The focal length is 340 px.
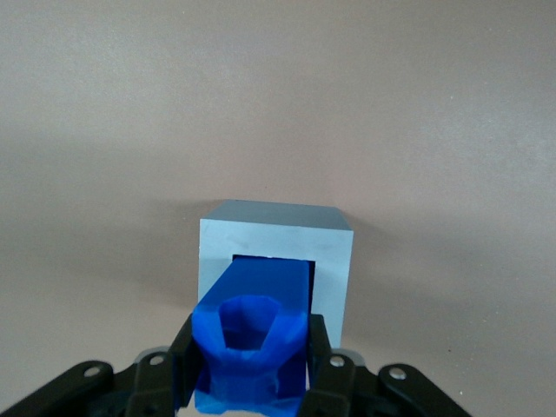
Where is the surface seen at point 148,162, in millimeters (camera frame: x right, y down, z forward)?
(-107, -38, 268)

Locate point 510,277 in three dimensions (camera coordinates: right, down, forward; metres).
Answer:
(0.192, 0.058, 0.278)

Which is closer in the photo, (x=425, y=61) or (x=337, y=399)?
(x=337, y=399)

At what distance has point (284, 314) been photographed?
130 millimetres

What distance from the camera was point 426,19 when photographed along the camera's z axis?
246mm

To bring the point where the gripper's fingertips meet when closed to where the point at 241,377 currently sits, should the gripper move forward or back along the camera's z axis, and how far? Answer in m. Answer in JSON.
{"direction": "back", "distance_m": 0.033}

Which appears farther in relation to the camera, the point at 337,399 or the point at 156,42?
the point at 156,42

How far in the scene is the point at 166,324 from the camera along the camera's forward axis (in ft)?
0.958

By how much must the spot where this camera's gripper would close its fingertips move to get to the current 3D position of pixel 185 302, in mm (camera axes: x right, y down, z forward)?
(-73, 28, 133)

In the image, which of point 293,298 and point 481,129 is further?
point 481,129

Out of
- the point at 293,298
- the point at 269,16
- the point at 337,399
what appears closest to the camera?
the point at 337,399

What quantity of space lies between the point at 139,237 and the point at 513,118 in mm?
314

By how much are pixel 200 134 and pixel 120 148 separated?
0.066 m

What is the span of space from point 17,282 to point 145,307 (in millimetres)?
113

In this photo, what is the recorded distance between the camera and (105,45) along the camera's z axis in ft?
0.831

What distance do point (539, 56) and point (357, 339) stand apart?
10.39 inches

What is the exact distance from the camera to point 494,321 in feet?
0.935

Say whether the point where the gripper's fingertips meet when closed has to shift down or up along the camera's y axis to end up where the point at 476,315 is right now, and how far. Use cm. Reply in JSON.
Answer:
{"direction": "down", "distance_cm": 3.8}

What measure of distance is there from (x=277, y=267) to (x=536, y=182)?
8.96 inches

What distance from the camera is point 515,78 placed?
9.91 inches

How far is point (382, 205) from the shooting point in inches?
10.63

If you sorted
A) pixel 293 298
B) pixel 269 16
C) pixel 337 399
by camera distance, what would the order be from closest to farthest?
pixel 337 399 → pixel 293 298 → pixel 269 16

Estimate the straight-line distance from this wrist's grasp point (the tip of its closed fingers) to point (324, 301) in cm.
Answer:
6.0

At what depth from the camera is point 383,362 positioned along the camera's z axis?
29.4cm

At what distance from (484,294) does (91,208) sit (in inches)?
13.27

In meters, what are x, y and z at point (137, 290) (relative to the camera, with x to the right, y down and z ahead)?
(-0.124, 0.070, 0.287)

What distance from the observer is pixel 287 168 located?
26.6cm
